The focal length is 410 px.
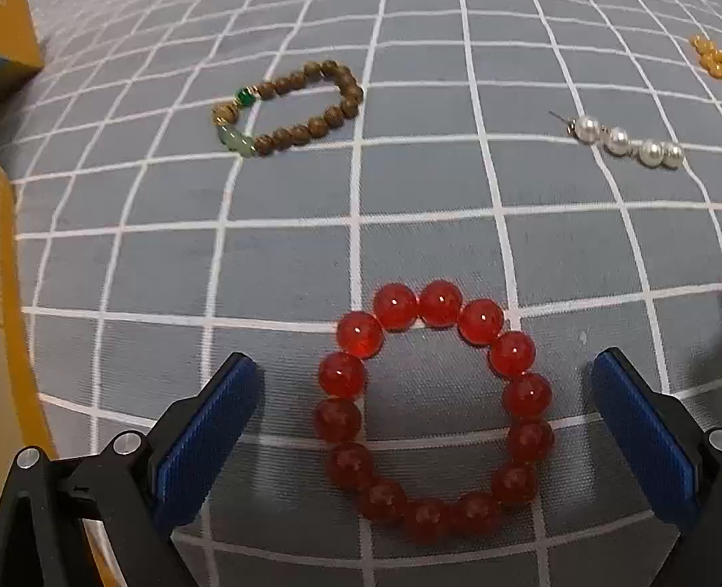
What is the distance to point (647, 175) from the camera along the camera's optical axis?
0.135 metres

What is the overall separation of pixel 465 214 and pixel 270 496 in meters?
0.111

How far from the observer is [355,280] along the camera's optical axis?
13.2 cm

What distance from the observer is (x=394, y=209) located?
0.460ft

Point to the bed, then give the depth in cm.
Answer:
[427,4], 20.2 cm

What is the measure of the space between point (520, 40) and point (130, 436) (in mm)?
236

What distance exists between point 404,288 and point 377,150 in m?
0.060

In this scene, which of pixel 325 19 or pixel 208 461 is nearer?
pixel 208 461

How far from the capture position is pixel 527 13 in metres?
0.192

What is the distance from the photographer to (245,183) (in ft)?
0.500

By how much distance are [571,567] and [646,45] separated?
27.3cm

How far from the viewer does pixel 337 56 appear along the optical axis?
0.600 feet

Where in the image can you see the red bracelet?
(433, 411)

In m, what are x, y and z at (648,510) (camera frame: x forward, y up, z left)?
(0.092, -0.071, -0.083)

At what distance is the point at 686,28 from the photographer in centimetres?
18.4

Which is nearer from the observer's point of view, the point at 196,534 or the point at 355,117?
the point at 196,534

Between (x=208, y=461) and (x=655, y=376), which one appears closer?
(x=208, y=461)

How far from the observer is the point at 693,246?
12.1cm

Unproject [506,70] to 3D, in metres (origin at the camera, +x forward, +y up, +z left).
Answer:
(0.167, 0.106, -0.067)
